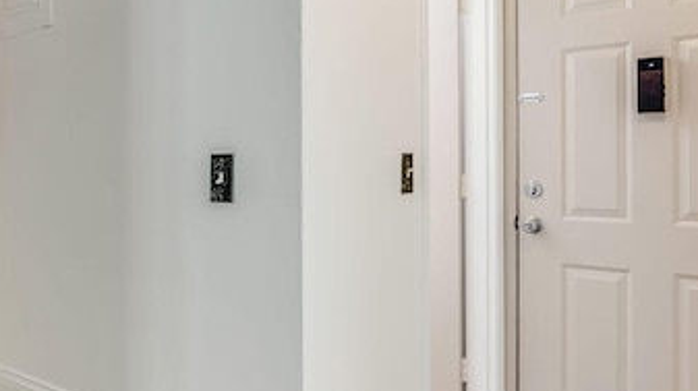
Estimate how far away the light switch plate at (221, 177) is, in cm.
142.7
